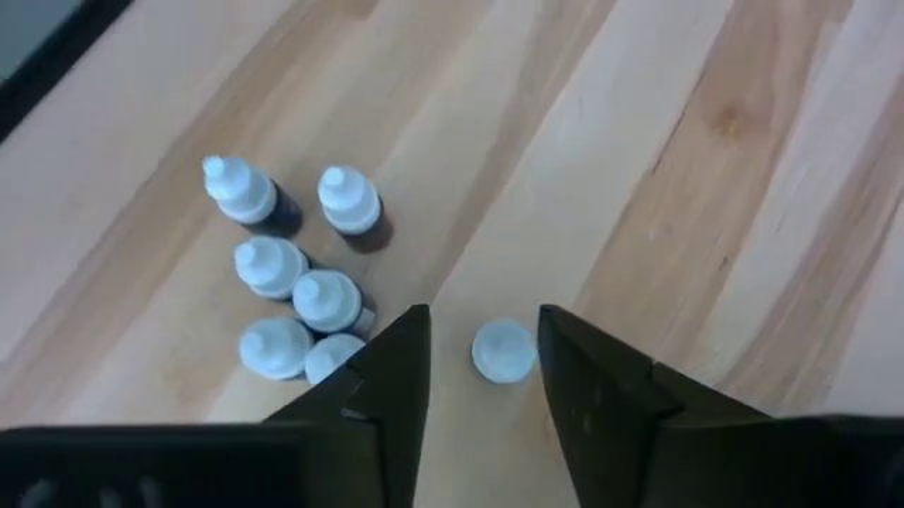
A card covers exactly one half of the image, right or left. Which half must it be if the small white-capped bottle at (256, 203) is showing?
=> Right
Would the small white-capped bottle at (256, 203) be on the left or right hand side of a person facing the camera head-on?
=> Right
